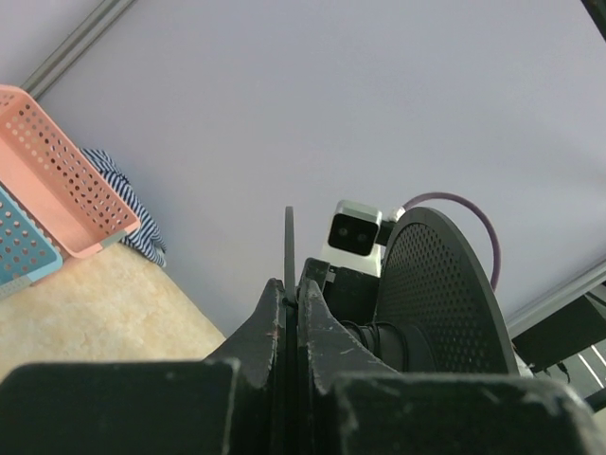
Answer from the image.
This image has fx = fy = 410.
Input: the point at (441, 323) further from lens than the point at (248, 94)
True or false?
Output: False.
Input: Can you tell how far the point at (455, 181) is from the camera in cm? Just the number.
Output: 85.0
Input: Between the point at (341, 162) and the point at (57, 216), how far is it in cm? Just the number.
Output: 53.0
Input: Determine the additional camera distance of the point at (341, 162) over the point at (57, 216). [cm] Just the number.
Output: 18.7
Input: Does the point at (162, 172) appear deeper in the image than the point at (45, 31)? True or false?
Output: True.
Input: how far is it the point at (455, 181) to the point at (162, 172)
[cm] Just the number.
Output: 61.3
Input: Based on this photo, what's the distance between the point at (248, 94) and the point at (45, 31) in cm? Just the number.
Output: 37.0
